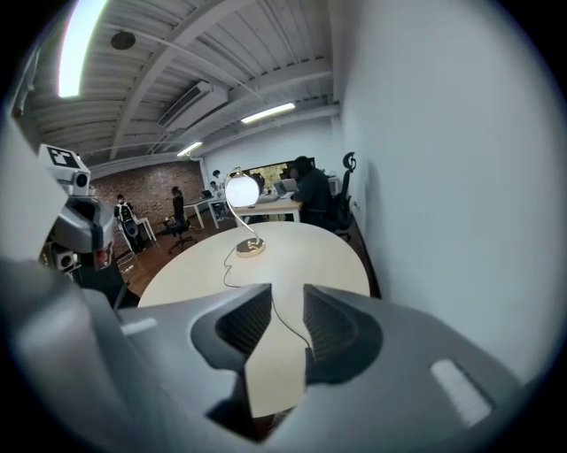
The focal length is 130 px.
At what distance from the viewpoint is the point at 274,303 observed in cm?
35.2

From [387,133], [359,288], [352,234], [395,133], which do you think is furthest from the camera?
[352,234]

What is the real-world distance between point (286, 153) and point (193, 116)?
2.553 m

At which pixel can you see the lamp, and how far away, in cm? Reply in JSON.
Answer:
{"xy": [241, 190], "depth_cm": 47.1}

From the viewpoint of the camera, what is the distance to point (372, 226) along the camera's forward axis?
1.203 m

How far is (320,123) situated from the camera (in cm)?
302.1

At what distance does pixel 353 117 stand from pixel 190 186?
5.826 meters

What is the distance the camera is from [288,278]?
44.1cm

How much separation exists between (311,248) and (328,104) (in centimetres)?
342.5

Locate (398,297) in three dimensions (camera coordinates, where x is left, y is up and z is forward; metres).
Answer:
(-0.658, -0.443, 0.583)

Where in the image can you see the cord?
(280, 318)

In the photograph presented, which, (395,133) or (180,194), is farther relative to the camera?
(180,194)

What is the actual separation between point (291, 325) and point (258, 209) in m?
1.172

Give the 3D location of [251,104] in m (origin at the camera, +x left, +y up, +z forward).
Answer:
(0.840, 2.863, 2.582)

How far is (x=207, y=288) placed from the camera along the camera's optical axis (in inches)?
16.91

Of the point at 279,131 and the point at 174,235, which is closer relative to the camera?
the point at 174,235

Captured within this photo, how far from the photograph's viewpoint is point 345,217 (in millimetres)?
1379

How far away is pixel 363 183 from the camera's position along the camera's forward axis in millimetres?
1450

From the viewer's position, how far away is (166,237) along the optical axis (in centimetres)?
321.8
